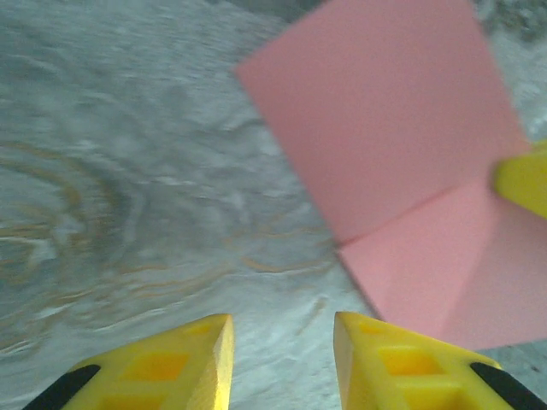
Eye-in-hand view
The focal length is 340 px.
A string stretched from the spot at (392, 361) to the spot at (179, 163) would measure 112 millimeters.
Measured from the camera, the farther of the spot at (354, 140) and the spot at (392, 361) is the spot at (354, 140).
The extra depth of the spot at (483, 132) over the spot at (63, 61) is 25 millimeters.
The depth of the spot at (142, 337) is 139 millimeters.
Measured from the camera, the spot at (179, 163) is 145 millimeters away.
